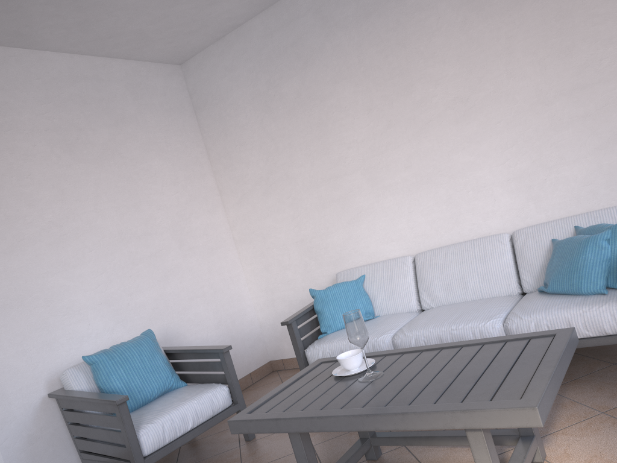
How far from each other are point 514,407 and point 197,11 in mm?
3471

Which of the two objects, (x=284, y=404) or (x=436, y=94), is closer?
(x=284, y=404)

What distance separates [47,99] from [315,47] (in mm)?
1953

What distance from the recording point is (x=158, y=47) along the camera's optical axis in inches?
170

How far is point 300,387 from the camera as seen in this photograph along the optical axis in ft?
7.90

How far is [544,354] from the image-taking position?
191 centimetres

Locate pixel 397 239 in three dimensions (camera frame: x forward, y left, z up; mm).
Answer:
(3931, -658, -60)

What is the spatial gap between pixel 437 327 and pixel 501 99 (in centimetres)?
149

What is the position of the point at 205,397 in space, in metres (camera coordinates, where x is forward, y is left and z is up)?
(3.13, 0.61, -0.97)

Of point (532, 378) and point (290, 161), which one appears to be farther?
point (290, 161)

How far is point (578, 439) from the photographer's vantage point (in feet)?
7.14

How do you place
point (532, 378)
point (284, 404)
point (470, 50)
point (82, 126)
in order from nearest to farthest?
point (532, 378) → point (284, 404) → point (470, 50) → point (82, 126)

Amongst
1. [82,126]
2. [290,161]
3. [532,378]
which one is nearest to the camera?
[532,378]

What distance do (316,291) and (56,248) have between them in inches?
69.6

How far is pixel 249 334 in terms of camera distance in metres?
4.72

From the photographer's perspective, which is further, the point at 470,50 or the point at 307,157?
the point at 307,157

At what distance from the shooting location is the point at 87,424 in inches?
123

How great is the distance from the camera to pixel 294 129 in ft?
14.0

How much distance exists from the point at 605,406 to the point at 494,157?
1655 mm

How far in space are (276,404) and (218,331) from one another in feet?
7.42

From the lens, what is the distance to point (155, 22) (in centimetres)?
388

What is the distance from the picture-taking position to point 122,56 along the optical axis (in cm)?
429

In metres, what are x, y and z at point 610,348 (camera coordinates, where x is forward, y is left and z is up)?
(3.02, -1.70, -0.66)
